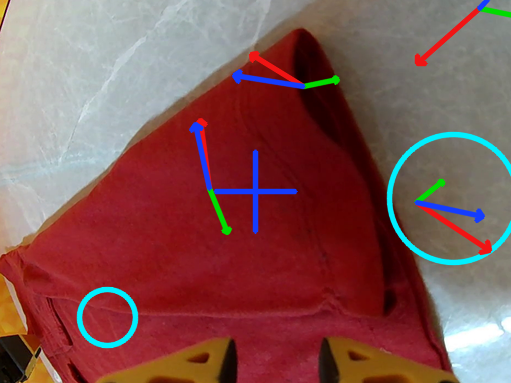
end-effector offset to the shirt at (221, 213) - Left by 2 cm, up by 0 cm and forward by 5 cm
